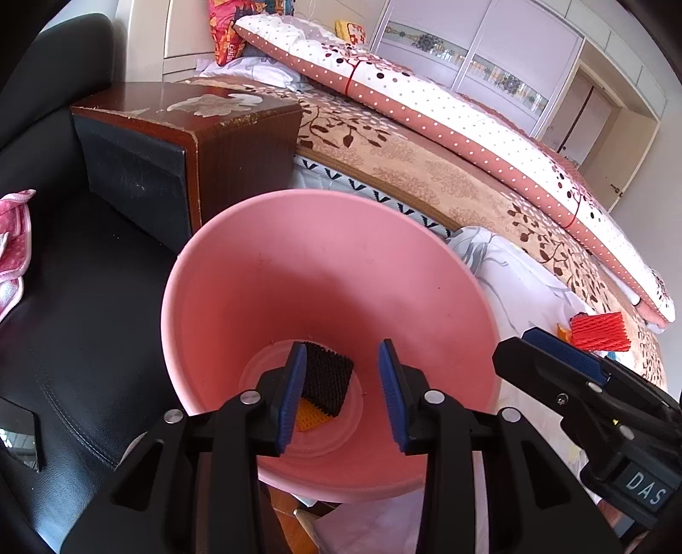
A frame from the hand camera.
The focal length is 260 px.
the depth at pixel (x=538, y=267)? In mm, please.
roughly 313 millimetres
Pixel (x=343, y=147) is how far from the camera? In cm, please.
roughly 37.0 centimetres
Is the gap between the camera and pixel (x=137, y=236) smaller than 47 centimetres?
yes
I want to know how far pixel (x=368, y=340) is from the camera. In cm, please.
roughly 31.8 centimetres
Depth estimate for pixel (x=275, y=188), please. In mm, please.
roughly 344 millimetres
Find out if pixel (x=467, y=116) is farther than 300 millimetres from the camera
yes
